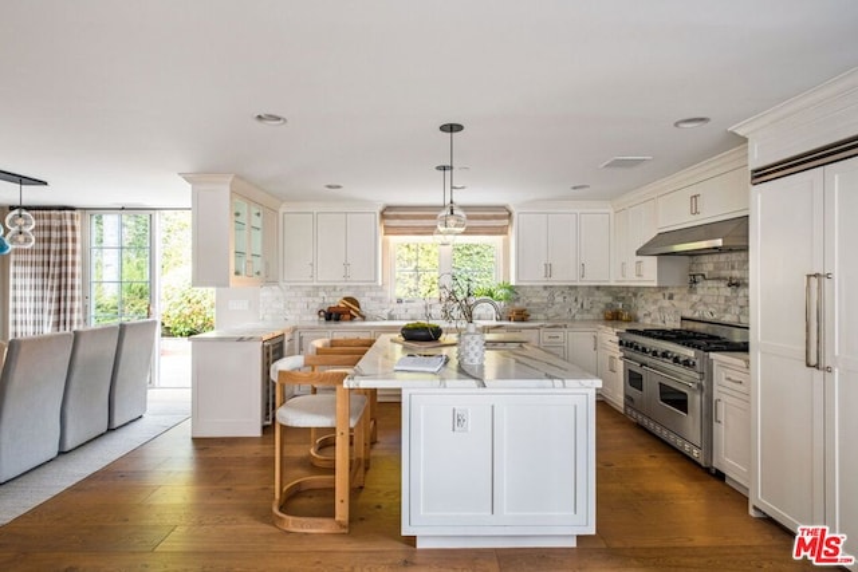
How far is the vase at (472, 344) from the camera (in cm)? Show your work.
Endpoints: (471, 323), (471, 365)
Real size ≈ 24.2 cm
Size in pixels = 365 − 323 = 42 px
Focal length ≈ 480 px
Depth = focal length × real size ÷ size in pixels = 480 × 24.2 ÷ 42 = 276.6 cm
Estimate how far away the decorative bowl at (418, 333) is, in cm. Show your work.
Endpoints: (400, 331), (442, 332)
Real size ≈ 33.0 cm
Size in pixels = √((442 − 400)² + (332 − 331)²) = 42 px
Depth = focal length × real size ÷ size in pixels = 480 × 33.0 ÷ 42 = 377.1 cm
